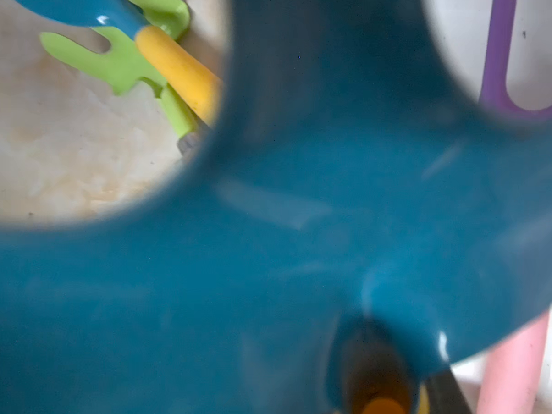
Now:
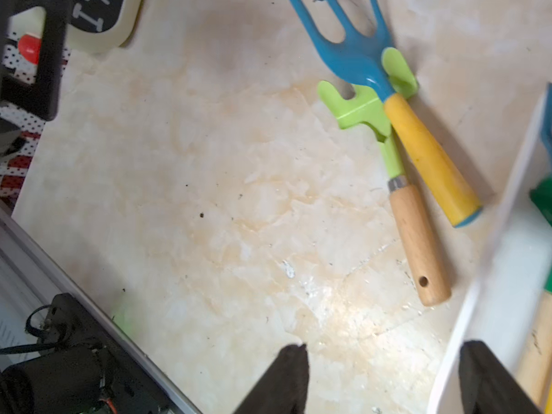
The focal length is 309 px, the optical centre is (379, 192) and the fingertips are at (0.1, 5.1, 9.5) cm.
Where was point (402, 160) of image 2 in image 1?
[186, 113]
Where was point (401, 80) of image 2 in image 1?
[162, 12]
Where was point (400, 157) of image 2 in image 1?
[183, 110]
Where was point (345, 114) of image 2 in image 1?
[115, 75]
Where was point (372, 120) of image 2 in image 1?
[148, 73]
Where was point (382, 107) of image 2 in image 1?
[138, 50]
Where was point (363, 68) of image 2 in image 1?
[92, 1]
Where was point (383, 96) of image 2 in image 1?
[131, 33]
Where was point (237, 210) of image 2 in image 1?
[32, 230]
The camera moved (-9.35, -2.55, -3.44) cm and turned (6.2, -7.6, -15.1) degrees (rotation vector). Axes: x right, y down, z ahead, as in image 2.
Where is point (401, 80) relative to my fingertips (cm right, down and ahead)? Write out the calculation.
Match in image 1: (162, 12)
Lens distortion: small
With the camera's turn undone = (162, 12) rotated by (-6.2, 7.6, 15.1) degrees = (270, 26)
Shift in x = 270 − 401 = -131 px
Pixels from centre = 270 − 379 = -109 px
Depth = (focal length × move right − pixels from centre × move ahead) ÷ shift = (309 × (-9.35) − (-109) × (-3.44)) ÷ (-131) = (-2889.15 − 374.96) ÷ (-131) = -3264.11 ÷ (-131) = 24.9 cm
Right of the camera ≈ 1.7 cm
Down from the camera ≈ -8.4 cm
From the fingertips = (right, down, depth) − fingertips = (1.7, -8.4, 24.9) − (0.1, 5.1, 9.5) = (1.6, -13.5, 15.4) cm
Is that point where the fingertips would close? no
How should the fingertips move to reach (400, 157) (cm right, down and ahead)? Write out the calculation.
Match in image 1: (183, 110)
Lens distortion: small
With the camera's turn undone = (183, 110) rotated by (-6.2, 7.6, 15.1) degrees = (261, 110)
Shift in x = 261 − 400 = -139 px
Pixels from centre = 261 − 379 = -118 px
Depth = (focal length × move right − pixels from centre × move ahead) ÷ shift = (309 × (-9.35) − (-118) × (-3.44)) ÷ (-139) = (-2889.15 − 405.92) ÷ (-139) = -3295.07 ÷ (-139) = 23.7 cm
Right of the camera ≈ 1.5 cm
Down from the camera ≈ -2.5 cm
From the fingertips = (right, down, depth) − fingertips = (1.5, -2.5, 23.7) − (0.1, 5.1, 9.5) = (1.4, -7.6, 14.2) cm
Is that point where the fingertips would close? no
